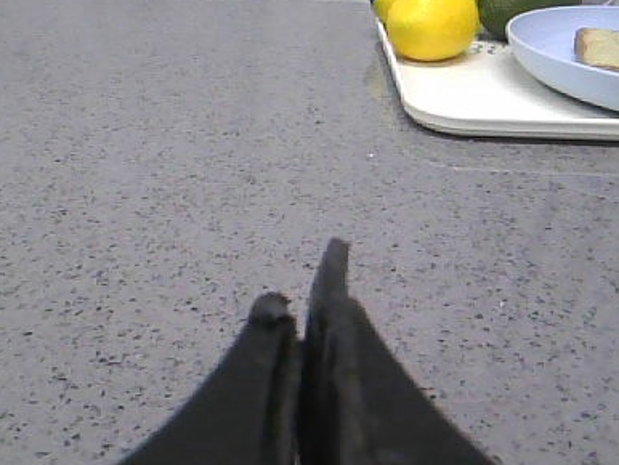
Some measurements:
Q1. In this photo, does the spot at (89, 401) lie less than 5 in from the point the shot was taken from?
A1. No

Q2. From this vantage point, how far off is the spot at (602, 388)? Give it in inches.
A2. 9.9 in

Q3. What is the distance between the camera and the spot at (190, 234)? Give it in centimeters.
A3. 32.5 cm

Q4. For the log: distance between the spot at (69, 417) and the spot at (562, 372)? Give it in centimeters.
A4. 15.1 cm

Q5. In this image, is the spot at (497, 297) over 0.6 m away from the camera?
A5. No

